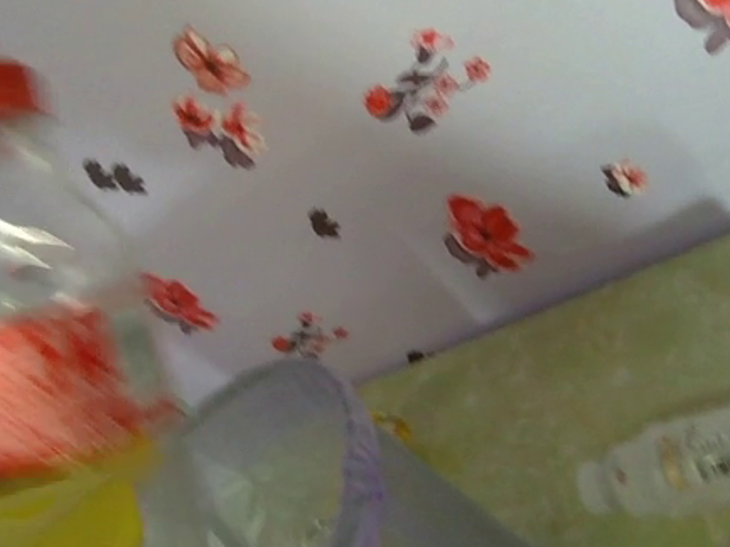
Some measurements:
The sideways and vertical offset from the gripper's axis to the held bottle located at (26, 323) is 134 millimeters to the left and 36 millimeters down.
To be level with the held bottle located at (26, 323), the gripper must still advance 103 millimeters.
